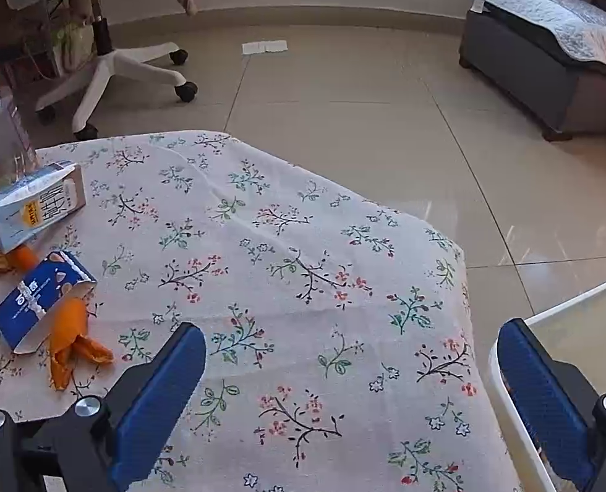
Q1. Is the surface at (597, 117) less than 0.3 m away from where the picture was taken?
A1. No

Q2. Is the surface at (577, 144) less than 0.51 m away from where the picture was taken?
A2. No

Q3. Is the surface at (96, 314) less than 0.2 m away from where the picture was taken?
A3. No

